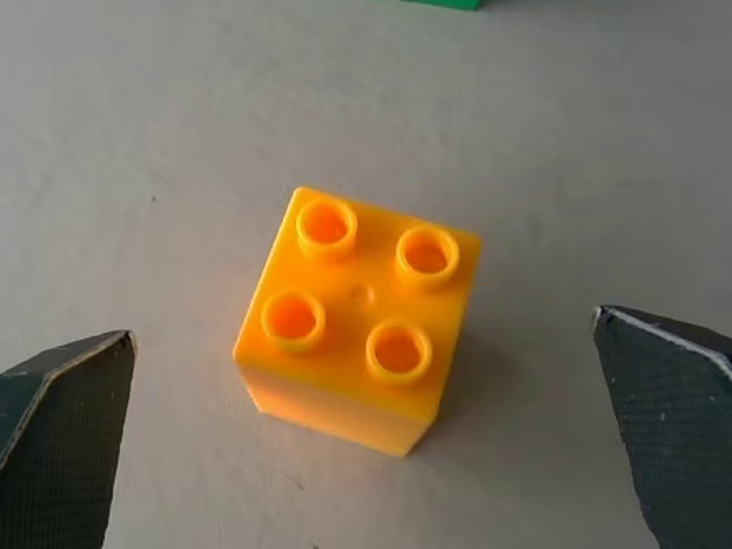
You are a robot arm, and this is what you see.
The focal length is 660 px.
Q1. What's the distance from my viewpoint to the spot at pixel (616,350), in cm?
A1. The depth of the spot at pixel (616,350) is 9.9 cm.

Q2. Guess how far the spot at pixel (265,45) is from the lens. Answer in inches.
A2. The distance between the lens and the spot at pixel (265,45) is 6.8 in.

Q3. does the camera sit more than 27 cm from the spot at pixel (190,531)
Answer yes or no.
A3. no

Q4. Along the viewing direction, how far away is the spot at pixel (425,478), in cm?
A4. From where the picture was taken, the spot at pixel (425,478) is about 12.9 cm away.

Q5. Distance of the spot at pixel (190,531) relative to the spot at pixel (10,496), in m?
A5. The Euclidean distance from the spot at pixel (10,496) to the spot at pixel (190,531) measures 0.073 m.

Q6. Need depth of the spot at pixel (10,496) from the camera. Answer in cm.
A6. From the lens, the spot at pixel (10,496) is about 5.8 cm away.

